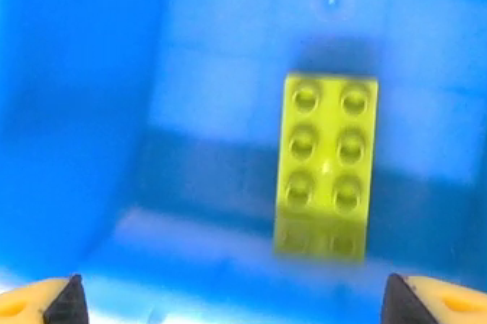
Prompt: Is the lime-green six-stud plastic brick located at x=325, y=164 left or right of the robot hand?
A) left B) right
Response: B)

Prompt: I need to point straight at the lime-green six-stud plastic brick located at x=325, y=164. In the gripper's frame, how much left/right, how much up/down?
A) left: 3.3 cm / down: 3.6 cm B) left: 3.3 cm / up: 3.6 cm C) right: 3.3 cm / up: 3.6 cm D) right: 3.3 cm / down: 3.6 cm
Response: D)

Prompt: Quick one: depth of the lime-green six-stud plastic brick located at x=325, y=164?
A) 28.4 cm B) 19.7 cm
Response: B)

